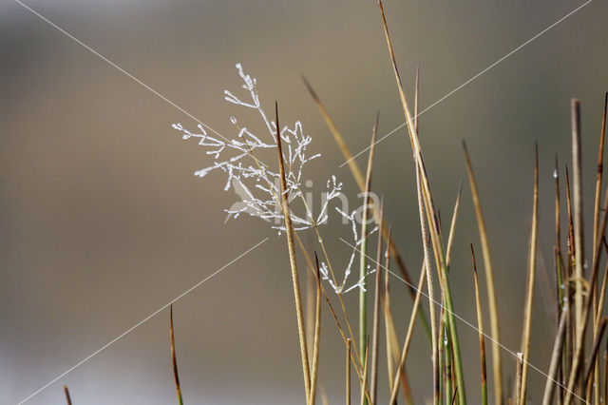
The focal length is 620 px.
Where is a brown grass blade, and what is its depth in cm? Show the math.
Position in the image: (292, 262)
Endpoints: (275, 103), (306, 399)
Size in the image = √((306 - 275)² + (399 - 103)²) = 298 px
Actual size ≈ 10.5 cm
Depth = focal length · actual size / size in the image = 620 · 10.5 / 298 = 21.8 cm
